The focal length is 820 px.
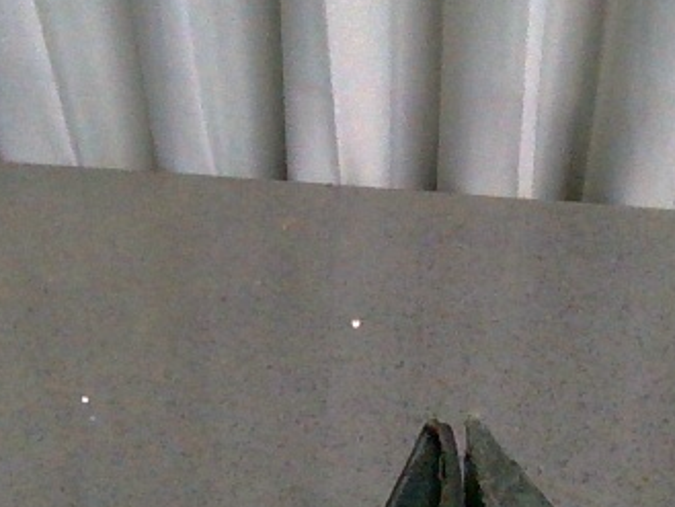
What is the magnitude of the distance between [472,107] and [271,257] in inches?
7.69

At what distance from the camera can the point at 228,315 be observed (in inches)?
22.08

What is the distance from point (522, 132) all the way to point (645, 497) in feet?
1.077

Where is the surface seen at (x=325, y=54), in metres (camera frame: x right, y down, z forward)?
(-0.009, -0.151, 0.627)

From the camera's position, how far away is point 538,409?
18.33 inches

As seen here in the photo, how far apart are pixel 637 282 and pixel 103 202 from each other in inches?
17.55

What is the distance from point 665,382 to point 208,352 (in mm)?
283

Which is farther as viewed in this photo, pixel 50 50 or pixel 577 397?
pixel 50 50

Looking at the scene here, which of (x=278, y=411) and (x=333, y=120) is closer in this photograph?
(x=278, y=411)

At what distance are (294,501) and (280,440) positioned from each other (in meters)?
0.047

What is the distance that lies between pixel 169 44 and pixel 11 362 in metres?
0.278

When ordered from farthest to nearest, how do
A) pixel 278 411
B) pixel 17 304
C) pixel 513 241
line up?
1. pixel 513 241
2. pixel 17 304
3. pixel 278 411

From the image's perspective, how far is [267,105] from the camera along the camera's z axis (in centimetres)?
68.8

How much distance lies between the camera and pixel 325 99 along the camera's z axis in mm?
648

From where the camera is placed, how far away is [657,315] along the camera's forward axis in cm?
54.6

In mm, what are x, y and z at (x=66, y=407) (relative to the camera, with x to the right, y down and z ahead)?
(-156, 89, 479)

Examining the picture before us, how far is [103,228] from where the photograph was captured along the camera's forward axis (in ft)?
2.222

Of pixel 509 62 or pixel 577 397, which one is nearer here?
pixel 577 397

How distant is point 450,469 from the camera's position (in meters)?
0.087

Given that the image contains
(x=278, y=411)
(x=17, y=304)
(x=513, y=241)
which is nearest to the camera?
(x=278, y=411)

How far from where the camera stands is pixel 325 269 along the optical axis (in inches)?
24.10

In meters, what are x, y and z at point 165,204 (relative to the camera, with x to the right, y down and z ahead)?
(-0.147, -0.042, 0.714)

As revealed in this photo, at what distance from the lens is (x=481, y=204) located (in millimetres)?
702
